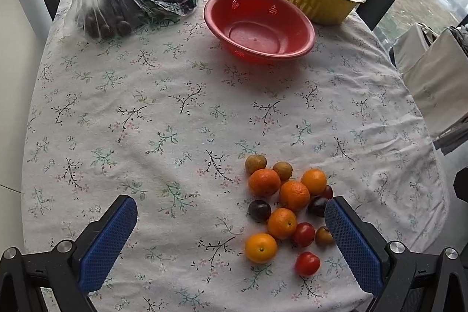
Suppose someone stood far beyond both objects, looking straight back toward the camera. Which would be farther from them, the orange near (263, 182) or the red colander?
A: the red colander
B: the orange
B
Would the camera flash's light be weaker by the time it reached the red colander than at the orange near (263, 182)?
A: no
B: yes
B
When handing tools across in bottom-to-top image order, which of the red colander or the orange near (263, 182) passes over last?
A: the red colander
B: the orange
A
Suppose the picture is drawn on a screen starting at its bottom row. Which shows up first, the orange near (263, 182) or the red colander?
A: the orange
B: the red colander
A
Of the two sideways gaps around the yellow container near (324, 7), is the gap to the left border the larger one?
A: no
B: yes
B
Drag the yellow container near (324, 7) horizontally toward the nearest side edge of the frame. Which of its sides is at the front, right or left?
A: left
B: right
B
